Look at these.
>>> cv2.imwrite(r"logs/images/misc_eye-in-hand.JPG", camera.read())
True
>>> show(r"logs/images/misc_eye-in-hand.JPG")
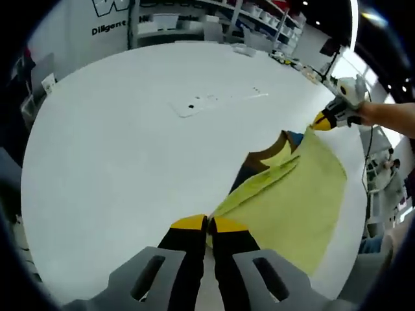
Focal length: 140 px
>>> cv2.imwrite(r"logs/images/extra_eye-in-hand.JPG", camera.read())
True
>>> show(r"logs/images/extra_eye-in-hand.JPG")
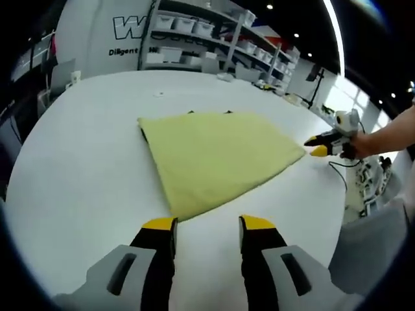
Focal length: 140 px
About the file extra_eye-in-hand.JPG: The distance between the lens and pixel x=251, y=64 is 317.8 centimeters.
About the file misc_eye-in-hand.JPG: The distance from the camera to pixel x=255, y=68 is 50.2 centimeters.
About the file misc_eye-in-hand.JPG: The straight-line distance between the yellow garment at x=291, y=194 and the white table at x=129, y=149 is 25.5 centimeters.
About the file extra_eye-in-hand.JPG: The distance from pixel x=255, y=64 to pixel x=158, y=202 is 427.0 centimeters.
